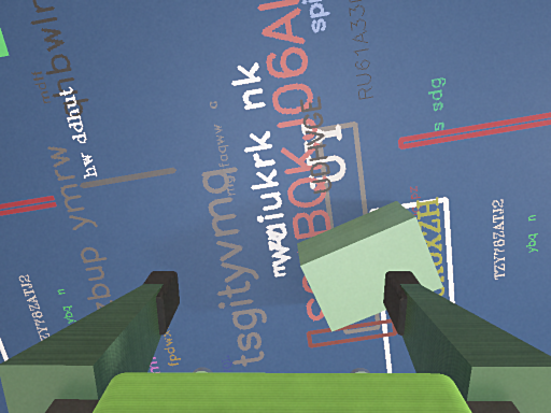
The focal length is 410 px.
**How far is the block @ (363, 262) from me, looking through this camera in inches? Roughly is fine. Answer in JSON.**
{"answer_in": 10}

**So how far away from us is the spot at (4, 200) in this picture in inches? Roughly is fine. Answer in JSON.**
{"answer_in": 11}

**How far is the spot at (216, 208) from where the picture was taken in inches? Roughly is fine. Answer in JSON.**
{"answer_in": 11}

**How far does the spot at (282, 81) lie from the point of view of this shot in inches? Roughly is fine. Answer in JSON.**
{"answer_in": 10}

**What is the distance between the camera and the spot at (203, 108) in inches? Roughly is fine. Answer in JSON.**
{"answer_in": 10}

**I want to know how far the spot at (215, 239) is from the camera. I need it in inches. Roughly is fine. Answer in JSON.**
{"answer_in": 11}

**What is the depth value of the spot at (191, 146) in inches? Roughly is fine. Answer in JSON.**
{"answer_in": 11}

